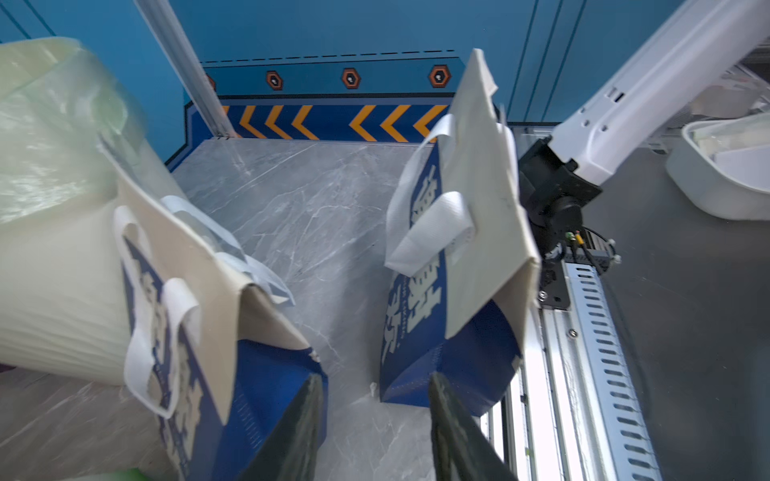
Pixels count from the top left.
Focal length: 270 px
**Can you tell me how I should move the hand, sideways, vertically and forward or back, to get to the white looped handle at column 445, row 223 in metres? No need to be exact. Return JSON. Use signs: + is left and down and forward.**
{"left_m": -0.04, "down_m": -0.02, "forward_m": 0.09}

